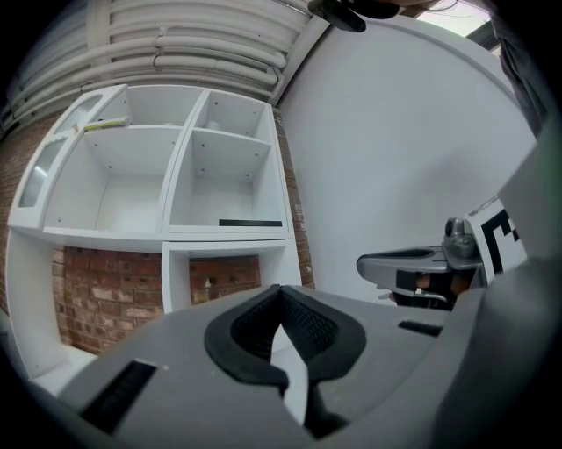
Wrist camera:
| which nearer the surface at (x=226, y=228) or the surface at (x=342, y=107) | The surface at (x=226, y=228). |
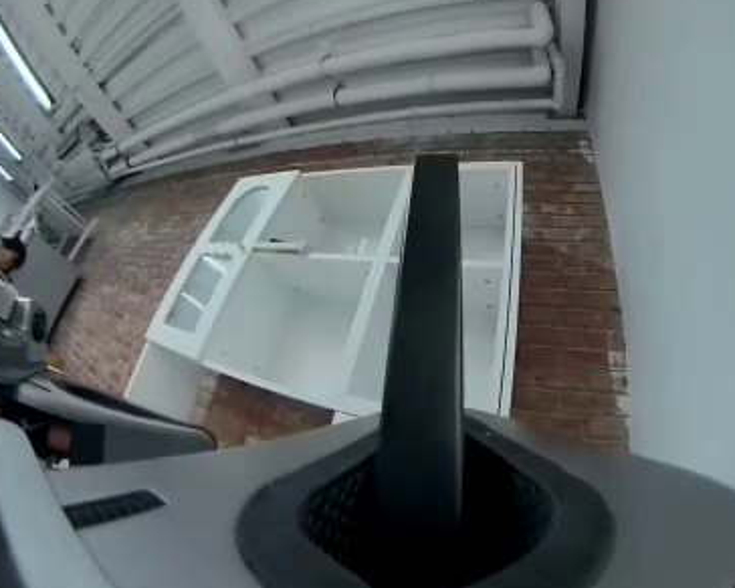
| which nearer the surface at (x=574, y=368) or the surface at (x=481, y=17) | The surface at (x=574, y=368). |
